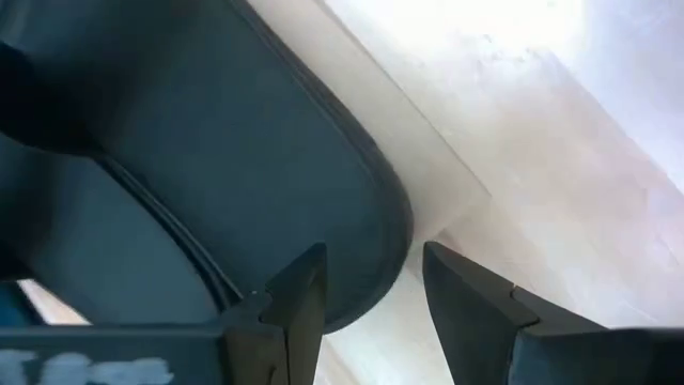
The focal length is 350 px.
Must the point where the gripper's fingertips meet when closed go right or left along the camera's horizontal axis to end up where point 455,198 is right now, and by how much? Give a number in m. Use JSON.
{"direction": "right", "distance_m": 0.030}

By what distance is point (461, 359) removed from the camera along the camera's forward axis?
0.08 meters

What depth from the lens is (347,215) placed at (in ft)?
0.45

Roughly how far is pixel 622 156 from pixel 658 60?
0.03 meters

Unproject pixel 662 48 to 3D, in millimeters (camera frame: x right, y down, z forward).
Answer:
(92, -42, 100)

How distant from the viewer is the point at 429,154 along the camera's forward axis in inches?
5.01

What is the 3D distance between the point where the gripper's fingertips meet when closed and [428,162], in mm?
41

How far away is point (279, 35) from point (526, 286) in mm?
134

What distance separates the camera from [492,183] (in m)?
0.12

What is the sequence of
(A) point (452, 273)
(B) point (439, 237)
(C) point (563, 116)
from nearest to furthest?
1. (A) point (452, 273)
2. (C) point (563, 116)
3. (B) point (439, 237)

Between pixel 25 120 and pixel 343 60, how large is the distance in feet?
0.52

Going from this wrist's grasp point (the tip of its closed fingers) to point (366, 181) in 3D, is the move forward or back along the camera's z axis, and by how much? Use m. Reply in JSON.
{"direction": "forward", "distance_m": 0.022}

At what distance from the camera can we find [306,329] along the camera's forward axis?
0.07m

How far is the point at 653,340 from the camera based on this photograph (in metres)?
0.04

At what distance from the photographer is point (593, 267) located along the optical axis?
11.5cm

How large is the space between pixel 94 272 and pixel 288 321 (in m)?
0.19

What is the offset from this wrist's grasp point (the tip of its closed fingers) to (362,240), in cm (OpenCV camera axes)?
(-0.3, -0.1, 2.6)

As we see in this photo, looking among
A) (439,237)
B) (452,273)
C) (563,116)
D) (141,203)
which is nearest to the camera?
(452,273)

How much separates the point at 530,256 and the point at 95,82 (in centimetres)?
20.7

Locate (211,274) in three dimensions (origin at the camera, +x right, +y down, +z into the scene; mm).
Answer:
(-62, 37, 163)

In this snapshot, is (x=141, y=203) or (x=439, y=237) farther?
(x=141, y=203)

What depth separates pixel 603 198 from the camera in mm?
110

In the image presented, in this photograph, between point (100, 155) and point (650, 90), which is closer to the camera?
point (650, 90)

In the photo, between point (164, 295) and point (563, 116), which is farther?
point (164, 295)

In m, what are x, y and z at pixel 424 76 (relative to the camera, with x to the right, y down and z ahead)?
(0.029, -0.042, 0.123)

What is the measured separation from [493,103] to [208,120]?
0.11 m

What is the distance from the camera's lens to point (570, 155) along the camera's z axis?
0.366ft
